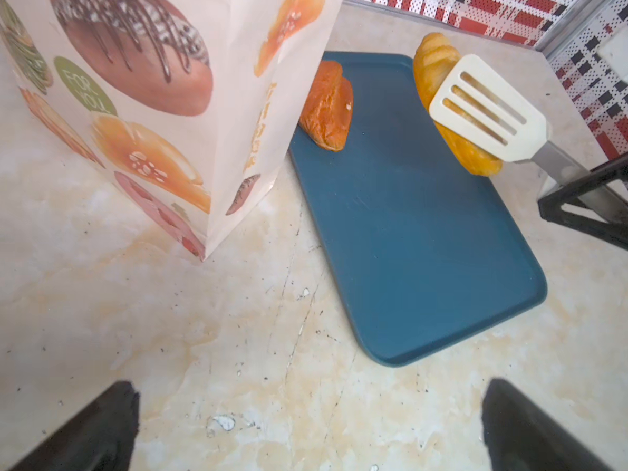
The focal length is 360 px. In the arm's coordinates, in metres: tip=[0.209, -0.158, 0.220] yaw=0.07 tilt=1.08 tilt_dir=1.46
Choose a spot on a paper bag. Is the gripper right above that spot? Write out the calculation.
Paper bag: pixel (152, 51)
Going straight down, the gripper lands at: (216, 435)
Offset right in the image ≈ -0.064 m
Offset up in the image ≈ 0.119 m
Image right, in the arm's axes = (cos(yaw), sin(yaw)) = (cos(0.07), sin(0.07)) = (0.998, 0.070)
Image up, in the arm's axes = (-sin(yaw), cos(yaw)) = (-0.070, 0.998)
Move = offset right · image right + offset up · image up = -0.064 · (0.998, 0.070) + 0.119 · (-0.070, 0.998) = (-0.072, 0.114) m
New position = tip + move = (0.209, -0.158) + (-0.072, 0.114) = (0.137, -0.044) m
Distance to move = √((-0.072)² + 0.114²) = 0.135 m
Lined up (within 0.02 m)? 0.135 ≥ 0.02, so no
